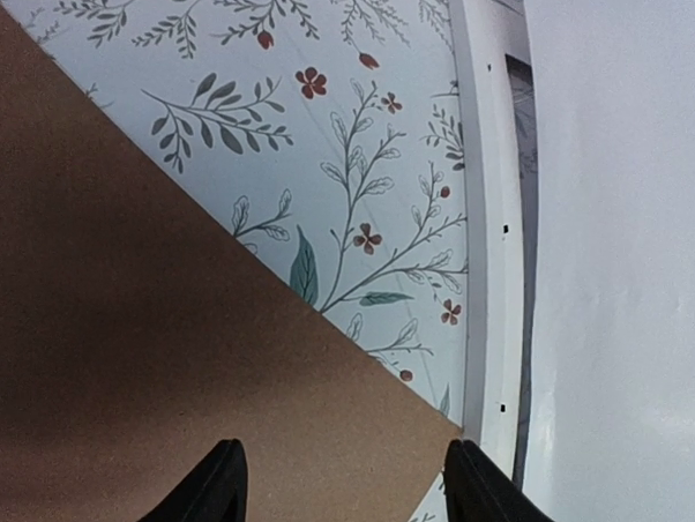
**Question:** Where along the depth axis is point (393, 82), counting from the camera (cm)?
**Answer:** 19.7cm

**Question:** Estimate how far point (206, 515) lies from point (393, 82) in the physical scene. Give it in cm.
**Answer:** 20.5cm

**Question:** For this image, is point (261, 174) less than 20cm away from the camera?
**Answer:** yes

